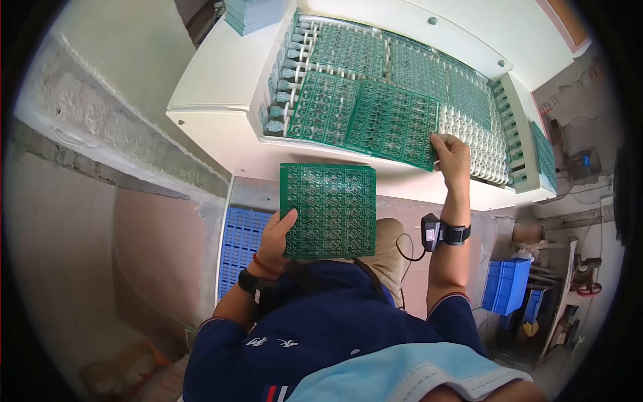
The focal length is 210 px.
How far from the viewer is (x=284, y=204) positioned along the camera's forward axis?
34.9 cm

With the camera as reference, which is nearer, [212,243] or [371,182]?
[371,182]

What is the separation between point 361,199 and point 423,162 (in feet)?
0.438

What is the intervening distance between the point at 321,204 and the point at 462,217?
0.833ft

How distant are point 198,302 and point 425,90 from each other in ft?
5.136

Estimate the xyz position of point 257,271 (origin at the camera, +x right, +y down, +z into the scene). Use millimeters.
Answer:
(-105, 139, 341)

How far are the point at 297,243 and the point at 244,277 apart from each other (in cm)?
12.1

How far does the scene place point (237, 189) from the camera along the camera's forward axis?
1237 millimetres

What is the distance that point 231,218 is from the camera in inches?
46.73

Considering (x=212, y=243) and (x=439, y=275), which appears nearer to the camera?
(x=439, y=275)

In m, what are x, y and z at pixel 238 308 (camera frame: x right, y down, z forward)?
(-0.140, 0.206, 0.311)

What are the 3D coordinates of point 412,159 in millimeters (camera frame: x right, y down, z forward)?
(170, -61, 333)

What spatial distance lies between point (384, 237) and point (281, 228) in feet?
1.482

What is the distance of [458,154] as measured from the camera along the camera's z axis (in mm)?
279

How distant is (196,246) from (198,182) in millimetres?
553

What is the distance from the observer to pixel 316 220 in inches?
13.83

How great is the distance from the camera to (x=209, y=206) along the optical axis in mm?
1187

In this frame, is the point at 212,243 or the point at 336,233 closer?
the point at 336,233

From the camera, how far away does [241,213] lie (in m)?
1.198

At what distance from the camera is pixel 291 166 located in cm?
35.2

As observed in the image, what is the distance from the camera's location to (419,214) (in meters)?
1.276
